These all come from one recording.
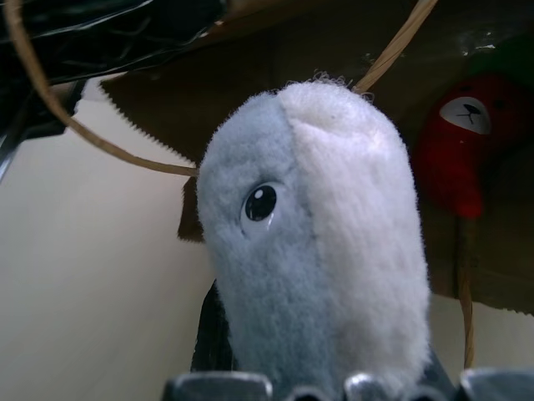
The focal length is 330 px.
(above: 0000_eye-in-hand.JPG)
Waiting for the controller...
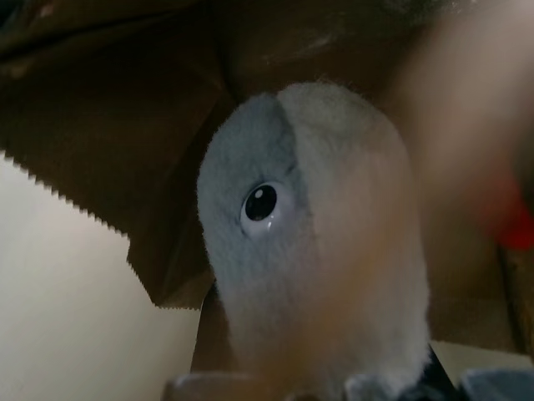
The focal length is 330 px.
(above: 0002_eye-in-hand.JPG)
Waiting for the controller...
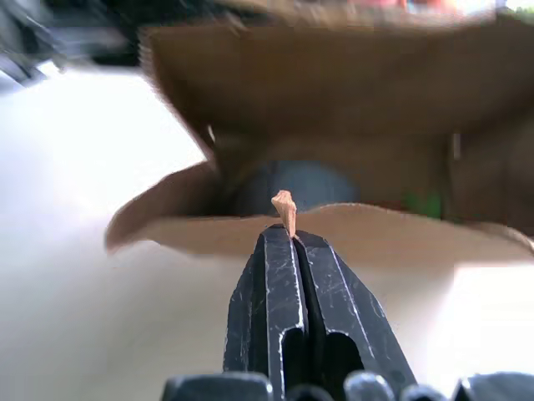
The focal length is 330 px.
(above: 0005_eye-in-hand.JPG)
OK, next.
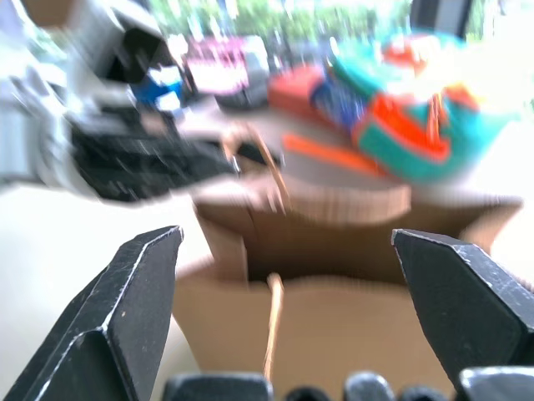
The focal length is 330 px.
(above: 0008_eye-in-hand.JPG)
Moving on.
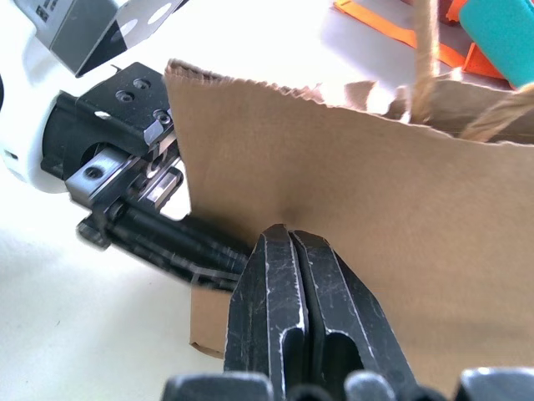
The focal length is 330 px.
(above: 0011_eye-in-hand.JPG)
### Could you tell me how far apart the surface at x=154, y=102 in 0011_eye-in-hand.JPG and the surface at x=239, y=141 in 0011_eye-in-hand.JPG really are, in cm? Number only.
5.5

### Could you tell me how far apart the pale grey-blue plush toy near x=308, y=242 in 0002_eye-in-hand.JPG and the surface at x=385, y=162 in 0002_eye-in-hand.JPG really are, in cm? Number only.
1.9

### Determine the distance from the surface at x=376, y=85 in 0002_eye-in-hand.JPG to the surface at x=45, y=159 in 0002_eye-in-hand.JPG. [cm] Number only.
6.5

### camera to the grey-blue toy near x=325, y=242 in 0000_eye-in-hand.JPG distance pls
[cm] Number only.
5.4

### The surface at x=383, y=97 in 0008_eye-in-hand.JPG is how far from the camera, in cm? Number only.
39.0

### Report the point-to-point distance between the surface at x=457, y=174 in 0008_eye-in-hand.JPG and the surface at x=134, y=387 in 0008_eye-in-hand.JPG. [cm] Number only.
43.0

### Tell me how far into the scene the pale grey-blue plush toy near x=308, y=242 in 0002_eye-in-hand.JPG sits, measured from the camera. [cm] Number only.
4.9

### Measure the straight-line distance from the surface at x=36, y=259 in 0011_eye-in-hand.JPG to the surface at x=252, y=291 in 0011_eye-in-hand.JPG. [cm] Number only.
19.5

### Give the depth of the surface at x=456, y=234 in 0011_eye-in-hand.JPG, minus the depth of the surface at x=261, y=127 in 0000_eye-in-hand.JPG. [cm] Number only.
2.9

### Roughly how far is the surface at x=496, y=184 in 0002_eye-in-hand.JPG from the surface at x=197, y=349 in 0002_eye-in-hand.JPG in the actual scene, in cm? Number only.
6.5

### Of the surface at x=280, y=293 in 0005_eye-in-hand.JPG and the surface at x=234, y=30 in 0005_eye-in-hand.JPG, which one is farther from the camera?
surface at x=234, y=30 in 0005_eye-in-hand.JPG

